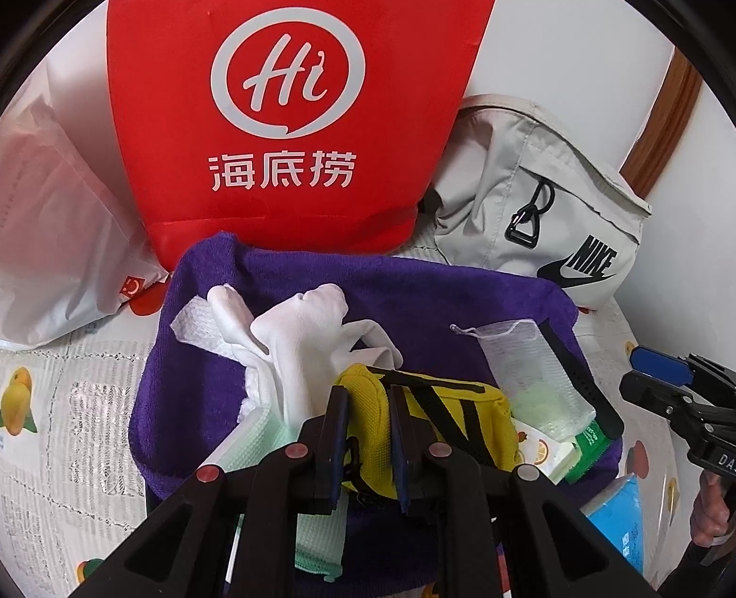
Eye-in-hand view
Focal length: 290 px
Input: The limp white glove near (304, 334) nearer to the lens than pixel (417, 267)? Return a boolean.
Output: True
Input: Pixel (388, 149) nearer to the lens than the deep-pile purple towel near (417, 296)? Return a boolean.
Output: True
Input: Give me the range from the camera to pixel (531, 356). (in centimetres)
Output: 19.9 cm
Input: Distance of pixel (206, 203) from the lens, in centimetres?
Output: 17.3 cm
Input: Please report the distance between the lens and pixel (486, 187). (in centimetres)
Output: 22.3 cm
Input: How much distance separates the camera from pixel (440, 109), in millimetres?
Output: 158 mm
